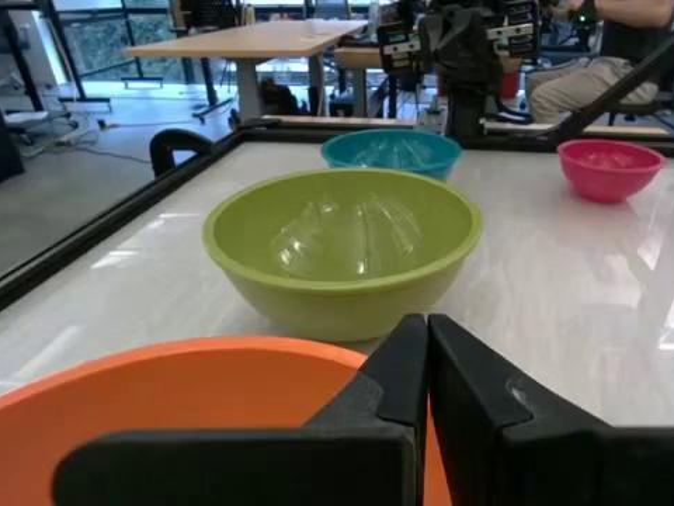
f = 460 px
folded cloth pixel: not in frame
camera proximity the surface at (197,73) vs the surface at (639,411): surface at (639,411)
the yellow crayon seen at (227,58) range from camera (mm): yellow crayon not found
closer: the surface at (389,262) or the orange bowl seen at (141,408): orange bowl seen at (141,408)
